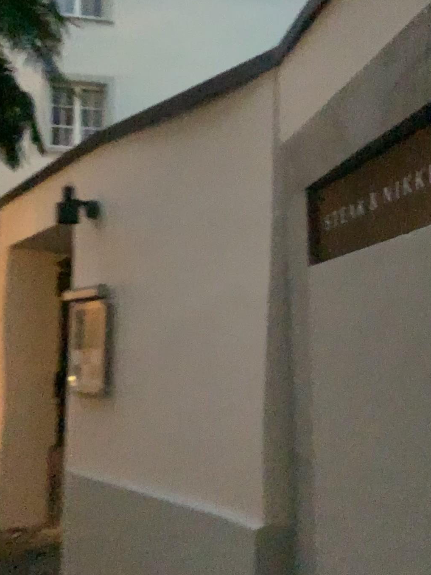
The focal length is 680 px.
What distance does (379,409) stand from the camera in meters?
1.85

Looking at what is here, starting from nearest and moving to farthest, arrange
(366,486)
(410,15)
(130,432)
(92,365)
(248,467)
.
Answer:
(410,15) < (366,486) < (248,467) < (130,432) < (92,365)

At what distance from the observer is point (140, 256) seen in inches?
137

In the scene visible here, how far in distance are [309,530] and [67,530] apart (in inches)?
75.2

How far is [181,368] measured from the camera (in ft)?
10.2

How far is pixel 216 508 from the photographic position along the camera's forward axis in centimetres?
281

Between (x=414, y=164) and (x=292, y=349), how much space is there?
1018 millimetres

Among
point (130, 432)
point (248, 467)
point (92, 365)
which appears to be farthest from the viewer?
point (92, 365)

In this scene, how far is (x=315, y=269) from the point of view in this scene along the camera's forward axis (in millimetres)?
2349

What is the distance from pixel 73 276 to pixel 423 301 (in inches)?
105

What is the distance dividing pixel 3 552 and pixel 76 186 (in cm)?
241

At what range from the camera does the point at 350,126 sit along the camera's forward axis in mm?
2073

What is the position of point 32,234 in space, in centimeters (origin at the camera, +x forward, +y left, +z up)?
(492, 132, 38)

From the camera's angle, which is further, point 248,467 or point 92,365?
point 92,365

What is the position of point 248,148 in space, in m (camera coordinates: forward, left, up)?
(2.90, -0.14, 0.59)

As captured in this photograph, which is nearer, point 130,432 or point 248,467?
point 248,467

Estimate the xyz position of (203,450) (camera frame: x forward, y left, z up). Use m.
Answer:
(2.92, 0.05, -0.69)

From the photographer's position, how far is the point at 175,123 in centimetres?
335

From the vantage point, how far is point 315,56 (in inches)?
93.3

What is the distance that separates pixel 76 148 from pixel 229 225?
1537 mm

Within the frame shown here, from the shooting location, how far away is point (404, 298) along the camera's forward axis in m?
1.71

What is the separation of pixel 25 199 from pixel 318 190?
3072 mm
